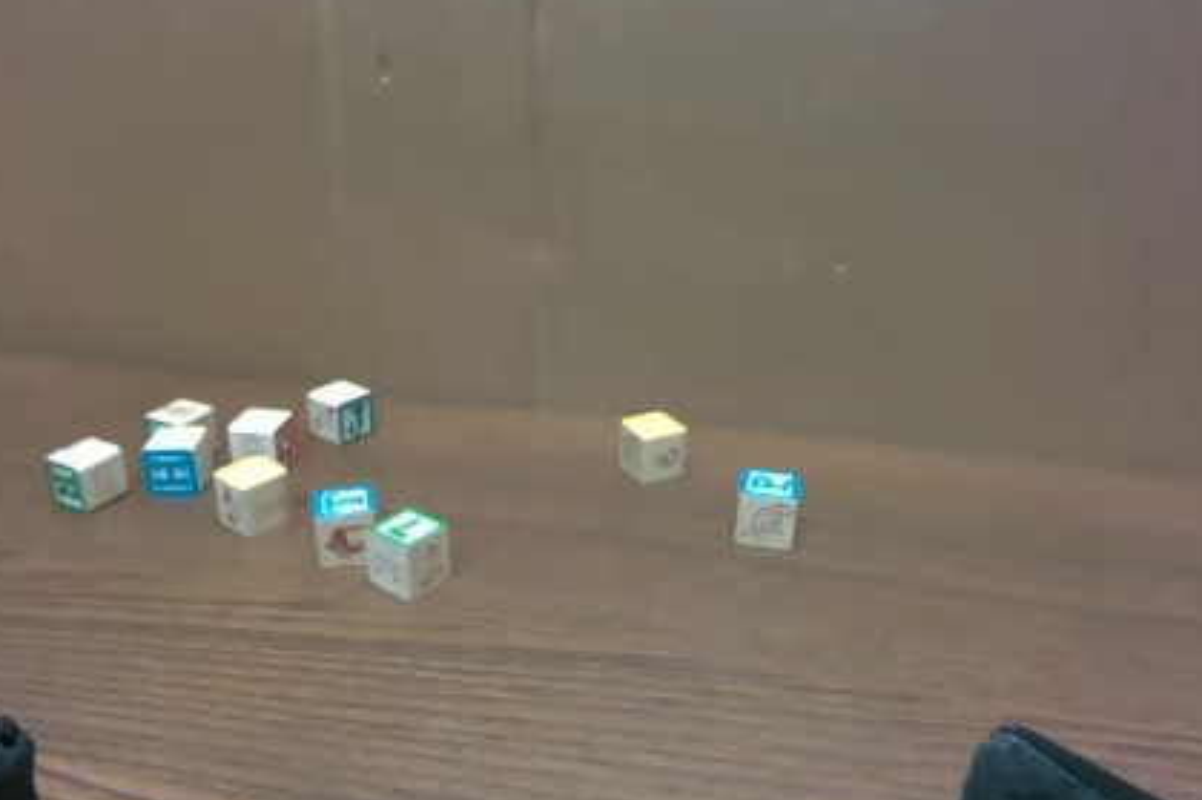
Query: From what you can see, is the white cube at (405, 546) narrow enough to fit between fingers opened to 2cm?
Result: No
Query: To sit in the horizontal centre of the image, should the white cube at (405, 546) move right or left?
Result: Right
